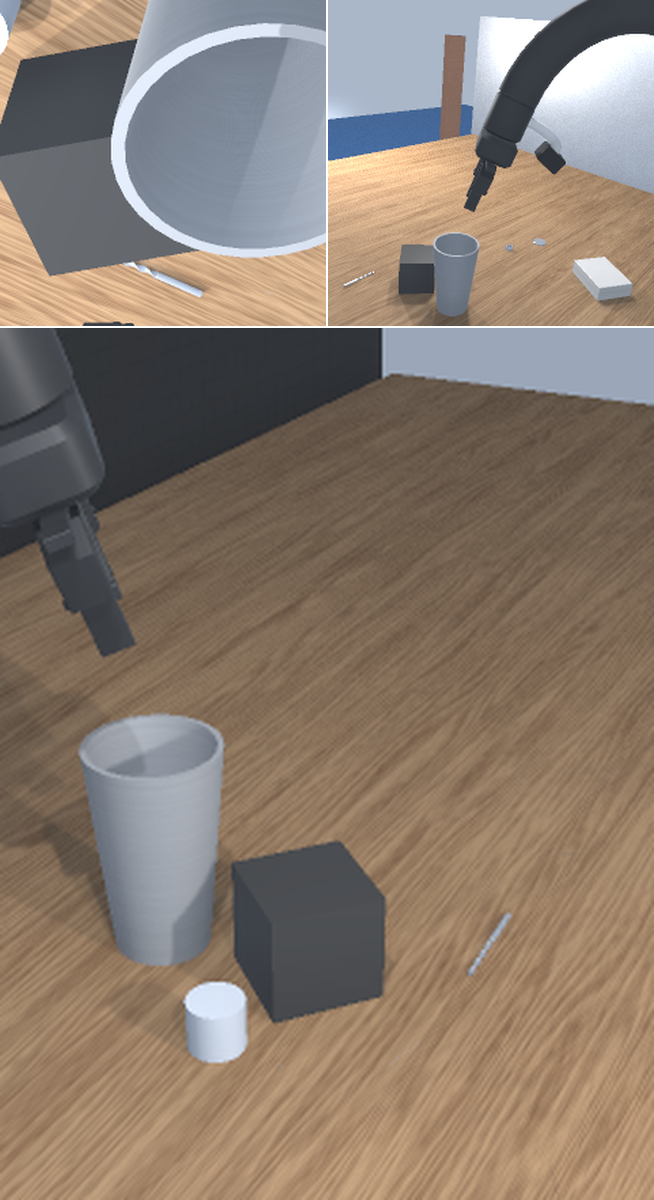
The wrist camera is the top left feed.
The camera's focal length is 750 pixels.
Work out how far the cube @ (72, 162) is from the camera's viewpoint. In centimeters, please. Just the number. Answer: 23.8
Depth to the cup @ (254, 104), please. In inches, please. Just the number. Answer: 8.7
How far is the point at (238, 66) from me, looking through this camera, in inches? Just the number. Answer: 9.3
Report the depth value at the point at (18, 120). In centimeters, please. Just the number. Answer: 25.0
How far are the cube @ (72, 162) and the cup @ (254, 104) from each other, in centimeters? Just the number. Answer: 5.9
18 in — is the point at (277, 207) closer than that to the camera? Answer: yep
